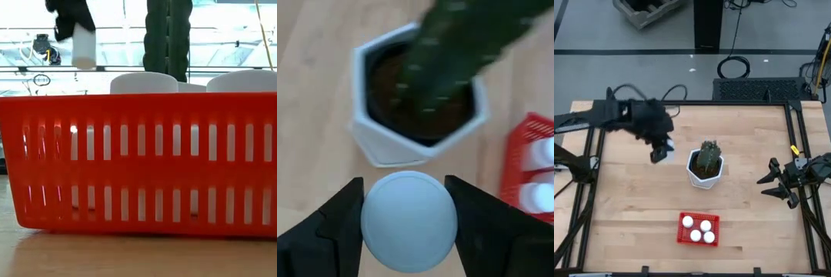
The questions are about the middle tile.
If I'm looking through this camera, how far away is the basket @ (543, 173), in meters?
0.401
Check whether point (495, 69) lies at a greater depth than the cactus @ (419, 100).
yes
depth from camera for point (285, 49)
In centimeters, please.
35.8
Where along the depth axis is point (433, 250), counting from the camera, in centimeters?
8.7
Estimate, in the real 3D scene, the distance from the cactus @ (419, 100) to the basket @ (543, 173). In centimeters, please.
27.0
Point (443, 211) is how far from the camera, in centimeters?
9.1
